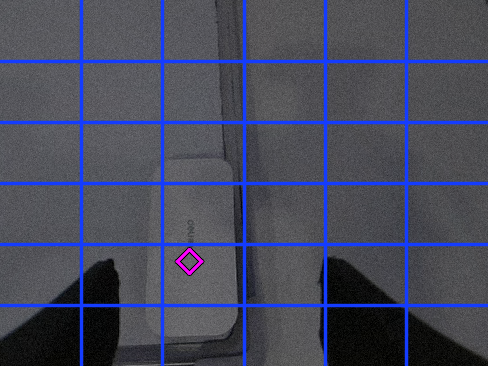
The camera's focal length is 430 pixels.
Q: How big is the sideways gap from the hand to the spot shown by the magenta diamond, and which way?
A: 0.7 inches to the left
